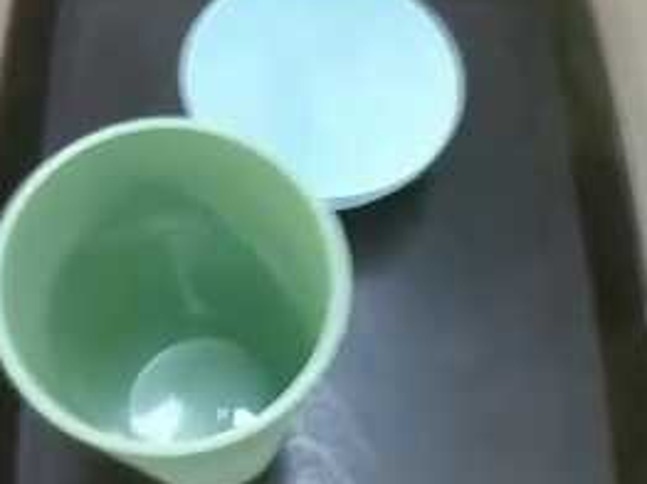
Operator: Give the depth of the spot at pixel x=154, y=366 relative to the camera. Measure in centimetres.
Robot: roughly 35.7 centimetres
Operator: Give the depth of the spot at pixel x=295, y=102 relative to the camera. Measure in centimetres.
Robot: roughly 35.8 centimetres
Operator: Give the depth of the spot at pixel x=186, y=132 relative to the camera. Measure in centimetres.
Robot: roughly 22.6 centimetres
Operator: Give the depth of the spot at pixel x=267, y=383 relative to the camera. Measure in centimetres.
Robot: roughly 35.9 centimetres
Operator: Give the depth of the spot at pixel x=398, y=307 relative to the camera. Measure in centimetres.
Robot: roughly 38.3 centimetres
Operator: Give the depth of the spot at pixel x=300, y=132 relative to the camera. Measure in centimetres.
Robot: roughly 35.2 centimetres
